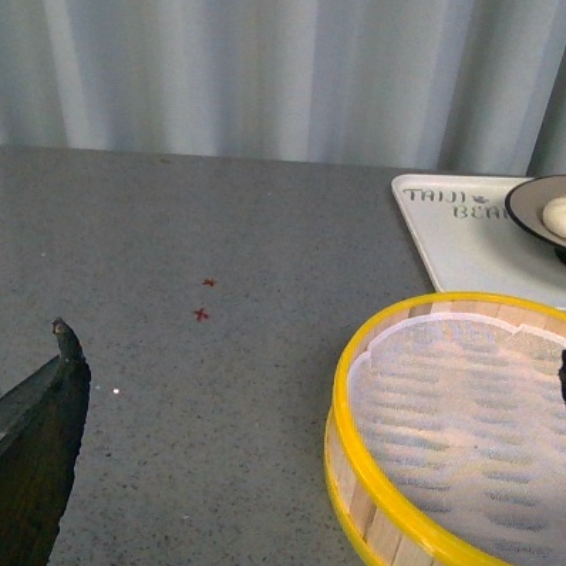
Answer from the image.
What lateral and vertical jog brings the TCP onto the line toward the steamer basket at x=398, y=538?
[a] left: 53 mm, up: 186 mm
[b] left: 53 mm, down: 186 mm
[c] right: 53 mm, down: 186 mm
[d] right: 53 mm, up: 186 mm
c
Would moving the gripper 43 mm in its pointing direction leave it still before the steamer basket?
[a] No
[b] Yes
b
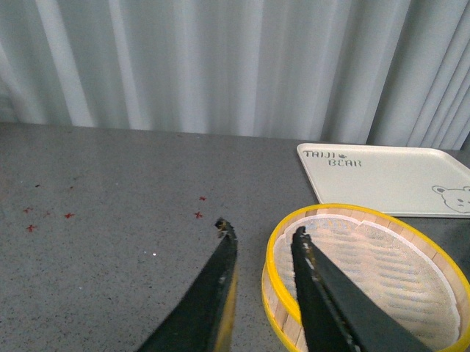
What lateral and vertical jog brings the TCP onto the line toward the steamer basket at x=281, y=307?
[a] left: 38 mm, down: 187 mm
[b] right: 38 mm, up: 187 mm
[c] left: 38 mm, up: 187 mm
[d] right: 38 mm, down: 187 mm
d
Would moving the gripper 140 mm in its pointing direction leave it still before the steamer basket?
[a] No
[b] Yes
a
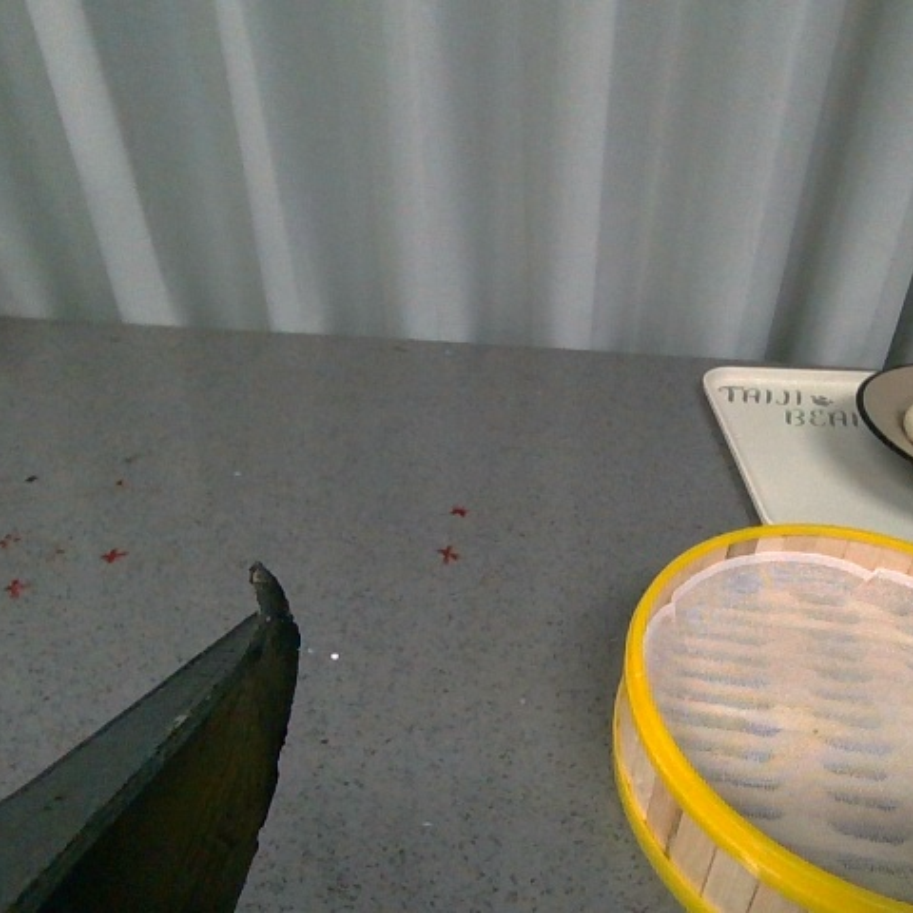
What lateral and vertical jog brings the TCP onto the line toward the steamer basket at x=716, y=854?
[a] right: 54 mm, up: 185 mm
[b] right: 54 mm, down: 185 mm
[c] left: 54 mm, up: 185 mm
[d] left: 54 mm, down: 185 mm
b
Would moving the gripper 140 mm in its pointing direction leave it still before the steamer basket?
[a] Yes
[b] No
b
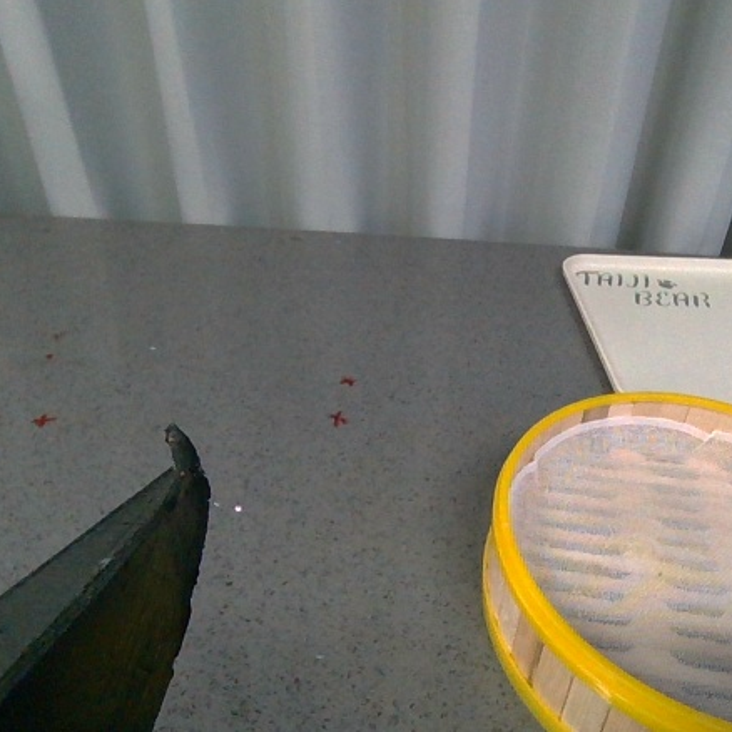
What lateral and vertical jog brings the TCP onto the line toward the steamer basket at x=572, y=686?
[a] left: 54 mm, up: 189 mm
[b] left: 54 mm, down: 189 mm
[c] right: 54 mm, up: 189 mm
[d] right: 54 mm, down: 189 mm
d
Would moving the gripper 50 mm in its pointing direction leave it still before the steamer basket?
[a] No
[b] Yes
b
